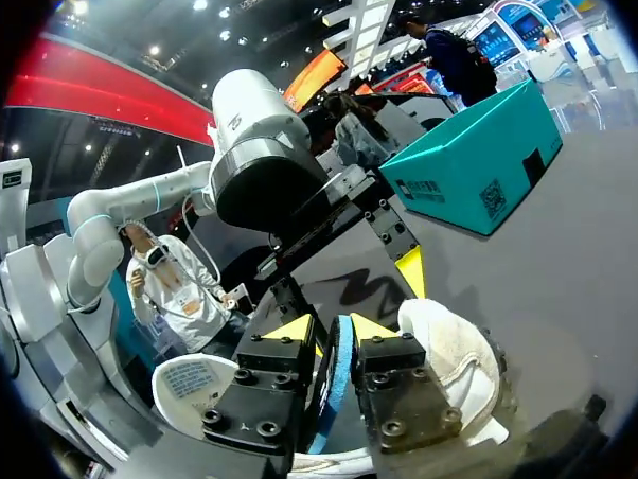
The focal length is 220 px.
(1) how far away is the surface at (x=300, y=80) from the camera in this shot
Use inches.
Solution: I'd say 203.6 inches.
(2) How far does the surface at (x=325, y=306) lie from the point of view of this shot, in inches?
Solution: Somewhere near 17.5 inches.
(3) distance from camera to the surface at (x=373, y=315), in inches?
Solution: 12.2 inches, roughly.
(4) dist the surface at (x=254, y=54) to the surface at (x=300, y=80), in inches?
Solution: My estimate is 61.9 inches.
(5) Estimate the camera's range to the surface at (x=380, y=215). Use inches.
Solution: It's roughly 6.1 inches from the lens.
(6) Next: the surface at (x=254, y=54) or the surface at (x=445, y=256), which is closer to the camera?
Solution: The surface at (x=445, y=256) is nearer the lens.
(7) Quick one: depth of the surface at (x=287, y=342), in inches?
Solution: I'd say 3.3 inches.
